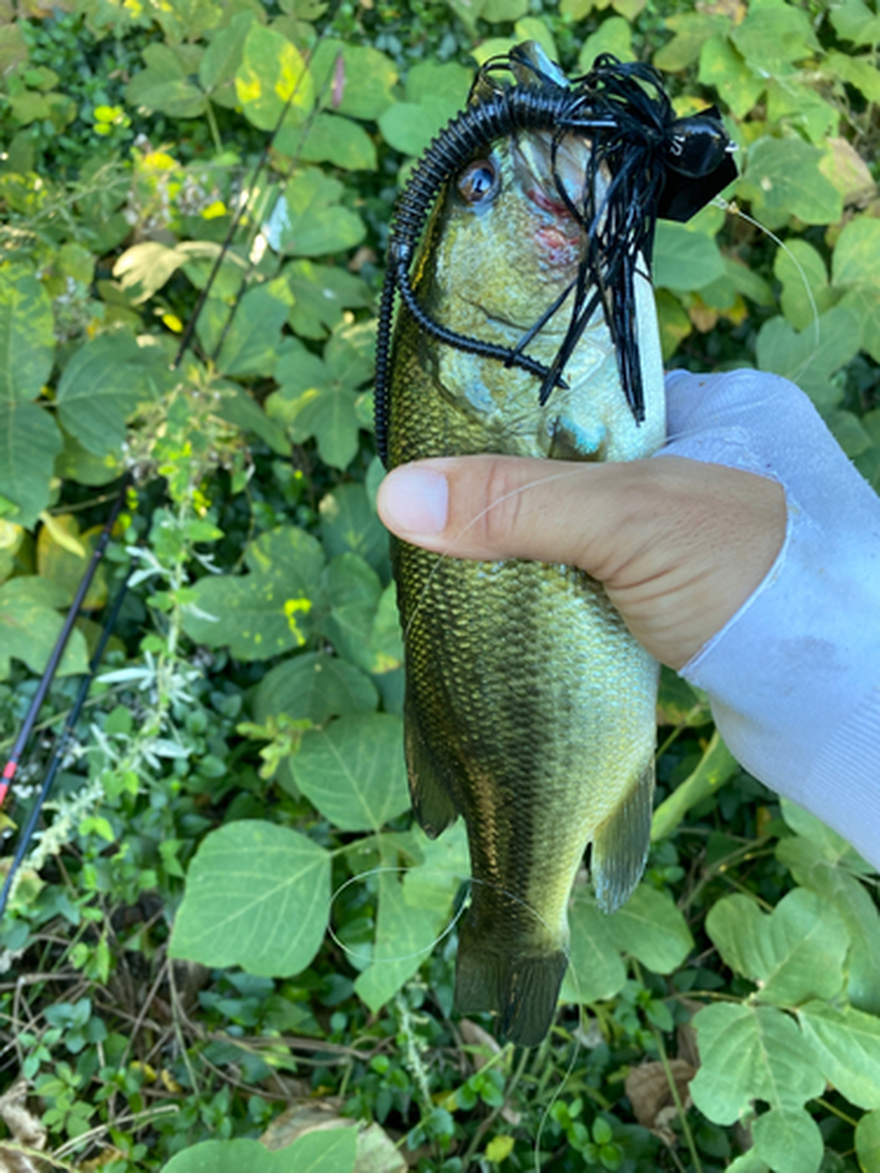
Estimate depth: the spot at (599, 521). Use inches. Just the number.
8.6
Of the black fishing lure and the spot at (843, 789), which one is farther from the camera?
spot at (843, 789)
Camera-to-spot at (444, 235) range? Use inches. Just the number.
9.0
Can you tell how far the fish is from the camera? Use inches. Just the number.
9.2
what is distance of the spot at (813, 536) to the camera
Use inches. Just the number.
8.8
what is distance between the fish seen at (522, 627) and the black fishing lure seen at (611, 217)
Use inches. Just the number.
3.9
